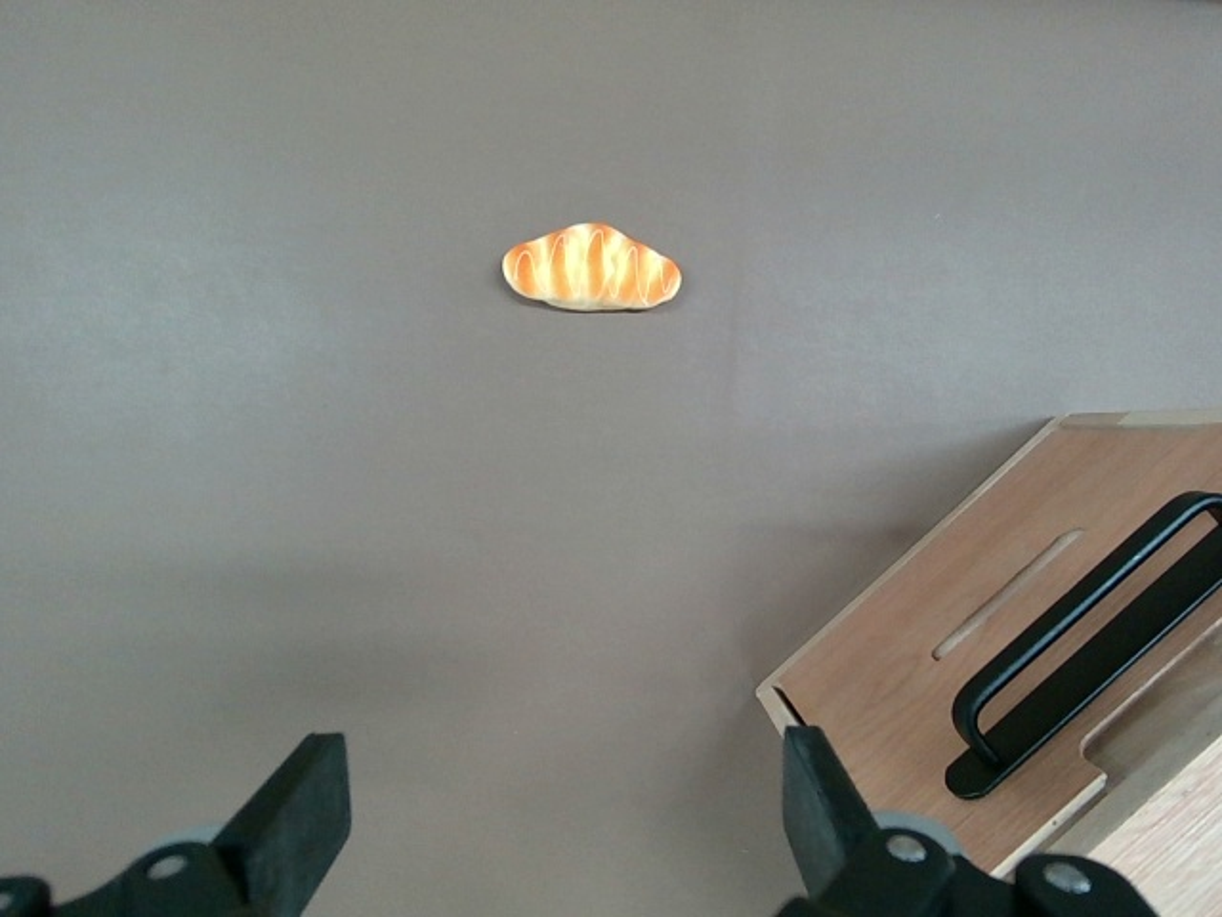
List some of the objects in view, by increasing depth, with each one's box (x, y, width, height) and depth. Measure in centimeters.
1. wooden box: [758, 413, 464, 504], 28.7 cm
2. toy croissant: [502, 224, 180, 87], 55.1 cm

